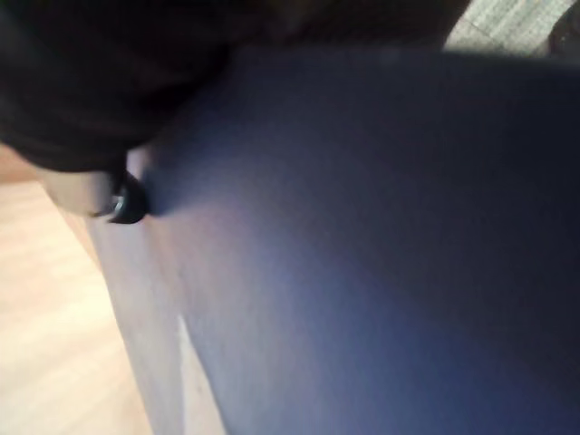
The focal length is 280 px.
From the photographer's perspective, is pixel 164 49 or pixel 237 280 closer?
pixel 164 49

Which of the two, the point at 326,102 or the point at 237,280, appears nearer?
the point at 326,102

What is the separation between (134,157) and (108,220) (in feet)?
0.08

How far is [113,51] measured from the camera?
45 millimetres

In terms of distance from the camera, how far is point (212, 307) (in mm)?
81

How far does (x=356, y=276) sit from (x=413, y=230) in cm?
1.1

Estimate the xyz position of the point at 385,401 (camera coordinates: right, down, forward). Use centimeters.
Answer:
(1.7, 2.7, 4.5)

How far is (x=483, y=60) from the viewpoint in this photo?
31 mm

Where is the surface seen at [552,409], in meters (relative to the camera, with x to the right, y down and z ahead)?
(0.030, 0.019, 0.031)

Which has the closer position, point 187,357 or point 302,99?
point 302,99

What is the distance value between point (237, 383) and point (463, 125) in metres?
0.08

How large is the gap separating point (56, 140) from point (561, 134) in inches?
3.11

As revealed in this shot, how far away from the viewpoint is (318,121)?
0.145 ft

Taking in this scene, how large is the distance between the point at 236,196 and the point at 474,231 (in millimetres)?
43

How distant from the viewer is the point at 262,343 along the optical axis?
66 millimetres

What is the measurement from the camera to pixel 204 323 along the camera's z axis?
0.286 ft

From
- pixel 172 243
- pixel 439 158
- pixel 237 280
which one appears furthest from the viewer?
pixel 172 243

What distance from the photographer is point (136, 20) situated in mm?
42

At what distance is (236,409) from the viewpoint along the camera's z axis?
3.29 inches

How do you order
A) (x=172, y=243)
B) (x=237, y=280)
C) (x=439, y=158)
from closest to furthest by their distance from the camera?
(x=439, y=158), (x=237, y=280), (x=172, y=243)

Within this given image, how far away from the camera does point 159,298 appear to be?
0.11 metres

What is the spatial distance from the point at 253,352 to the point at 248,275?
2.0cm

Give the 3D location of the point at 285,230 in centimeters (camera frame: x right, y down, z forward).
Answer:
(0.2, 0.0, 5.4)
